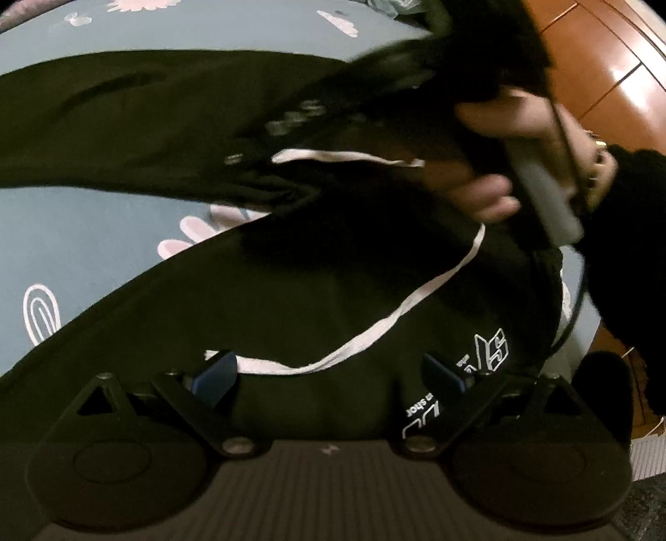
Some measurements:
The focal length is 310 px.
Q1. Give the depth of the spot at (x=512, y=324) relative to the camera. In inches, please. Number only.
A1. 10.3

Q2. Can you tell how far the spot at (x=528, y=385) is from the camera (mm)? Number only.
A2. 83

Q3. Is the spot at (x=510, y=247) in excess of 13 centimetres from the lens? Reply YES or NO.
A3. YES

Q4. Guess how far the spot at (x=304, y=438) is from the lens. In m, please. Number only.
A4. 0.160

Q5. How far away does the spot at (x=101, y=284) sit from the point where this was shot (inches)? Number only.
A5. 6.0

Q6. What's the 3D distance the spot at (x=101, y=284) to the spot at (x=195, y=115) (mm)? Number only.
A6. 168

